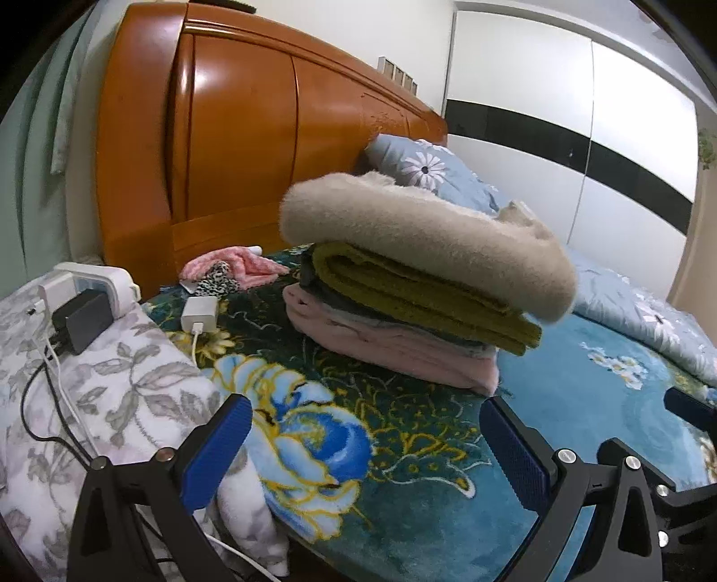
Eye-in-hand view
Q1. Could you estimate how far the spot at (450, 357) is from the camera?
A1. It's 309 millimeters away.

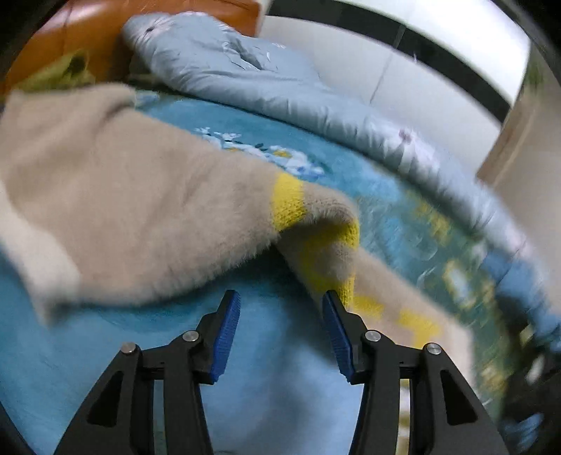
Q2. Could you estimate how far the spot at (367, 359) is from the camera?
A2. It's 67 millimeters away.

